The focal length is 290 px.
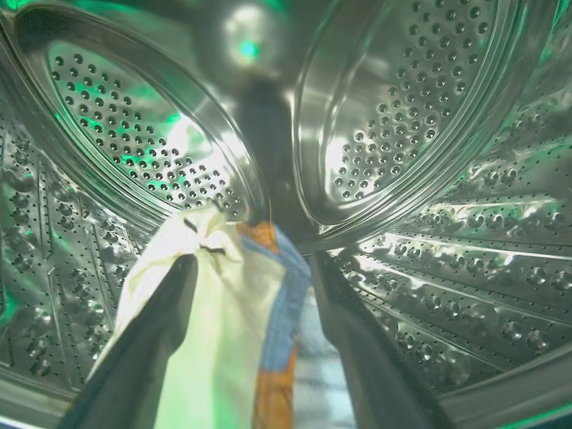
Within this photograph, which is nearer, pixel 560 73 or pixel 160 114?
pixel 560 73

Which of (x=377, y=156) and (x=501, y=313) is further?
(x=377, y=156)

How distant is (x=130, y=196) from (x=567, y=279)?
0.429 meters

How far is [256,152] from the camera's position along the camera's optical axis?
332 mm

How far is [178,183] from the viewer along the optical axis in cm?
36.9

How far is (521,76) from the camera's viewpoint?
264 millimetres

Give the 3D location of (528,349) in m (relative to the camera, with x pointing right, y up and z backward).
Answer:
(0.162, -0.090, -0.205)

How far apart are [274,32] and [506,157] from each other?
0.240 metres

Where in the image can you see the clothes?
(214,333)

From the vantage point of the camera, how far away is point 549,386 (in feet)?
0.375

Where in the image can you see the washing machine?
(476, 209)

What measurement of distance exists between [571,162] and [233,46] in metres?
0.291

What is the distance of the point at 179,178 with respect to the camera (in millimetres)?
366

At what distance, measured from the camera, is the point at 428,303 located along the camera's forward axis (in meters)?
0.279

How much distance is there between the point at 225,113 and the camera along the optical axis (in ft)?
1.014

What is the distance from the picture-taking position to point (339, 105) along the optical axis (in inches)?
12.31

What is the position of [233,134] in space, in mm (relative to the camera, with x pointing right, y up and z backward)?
(-59, 90, -322)

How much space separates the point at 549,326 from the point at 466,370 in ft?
0.204

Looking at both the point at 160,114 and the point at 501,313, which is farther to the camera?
the point at 160,114
